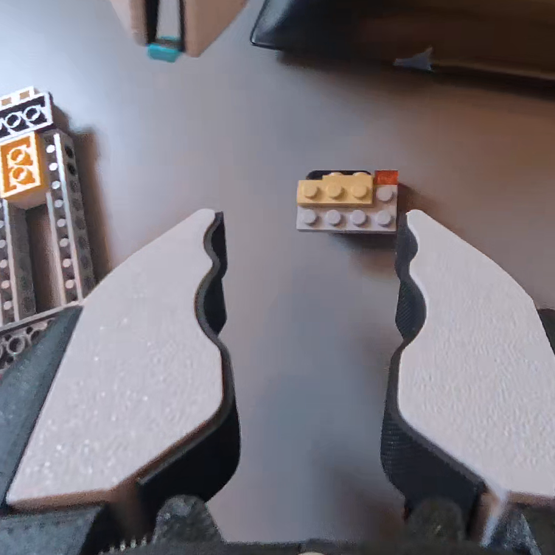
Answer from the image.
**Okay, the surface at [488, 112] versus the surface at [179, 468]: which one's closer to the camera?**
surface at [179, 468]

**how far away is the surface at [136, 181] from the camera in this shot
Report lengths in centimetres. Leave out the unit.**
19.6

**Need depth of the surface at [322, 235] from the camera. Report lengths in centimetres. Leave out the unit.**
17.4

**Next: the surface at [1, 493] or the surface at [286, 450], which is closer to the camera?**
surface at [1, 493]

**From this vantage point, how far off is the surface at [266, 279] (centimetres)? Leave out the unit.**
17.5

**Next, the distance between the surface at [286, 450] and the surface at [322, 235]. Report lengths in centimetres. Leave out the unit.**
7.3

